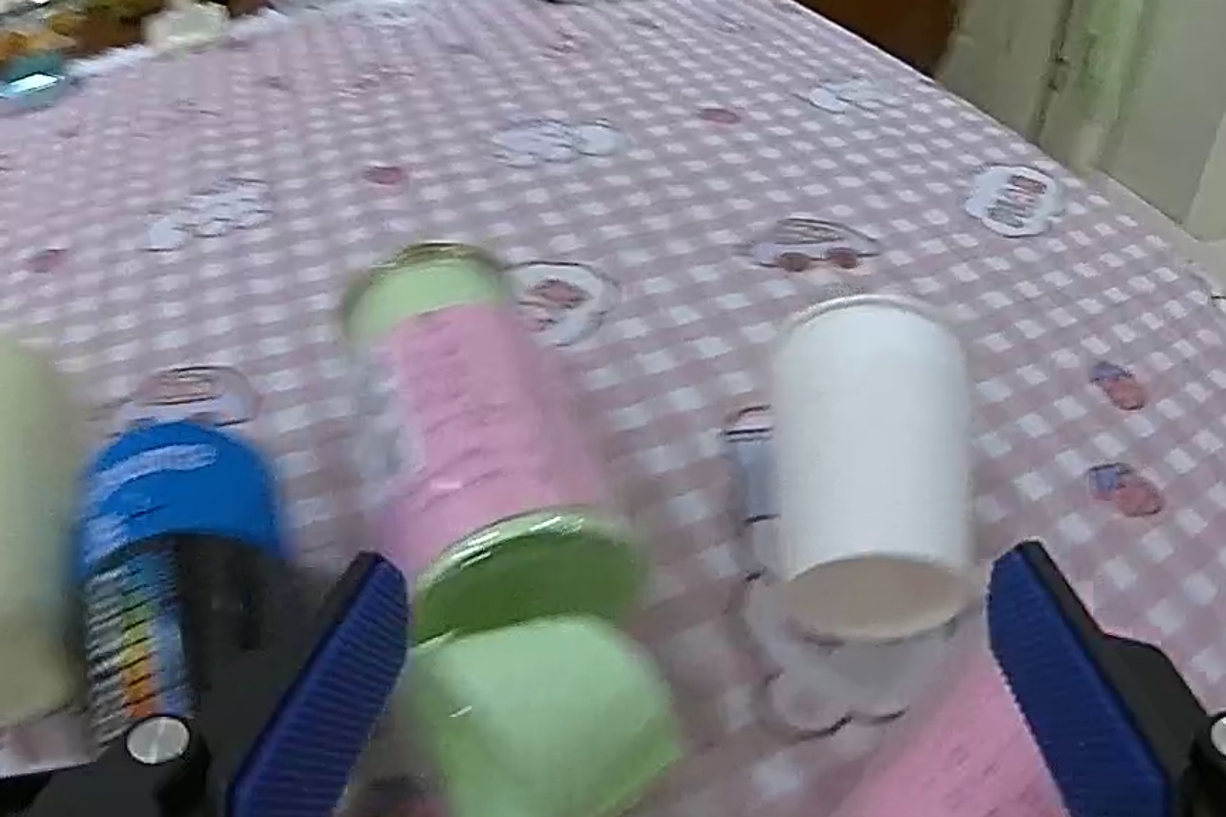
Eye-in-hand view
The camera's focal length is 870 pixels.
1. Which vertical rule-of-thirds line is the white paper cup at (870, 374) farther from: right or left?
Left
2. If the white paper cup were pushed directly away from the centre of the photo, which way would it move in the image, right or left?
Right
